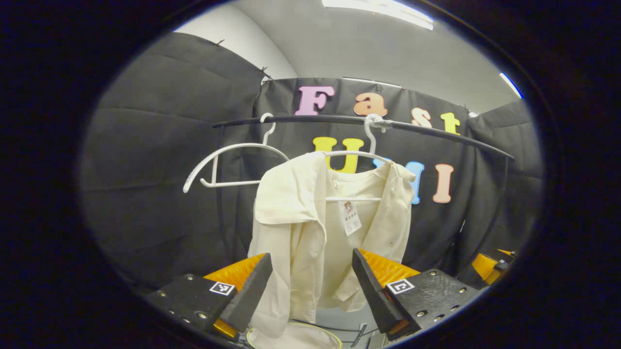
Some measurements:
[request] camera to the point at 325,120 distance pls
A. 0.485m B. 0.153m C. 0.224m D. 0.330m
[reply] D
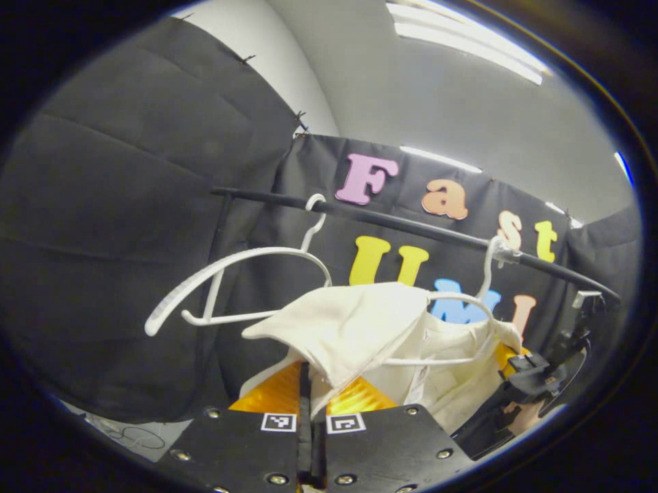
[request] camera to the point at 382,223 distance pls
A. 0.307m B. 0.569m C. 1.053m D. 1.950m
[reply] A
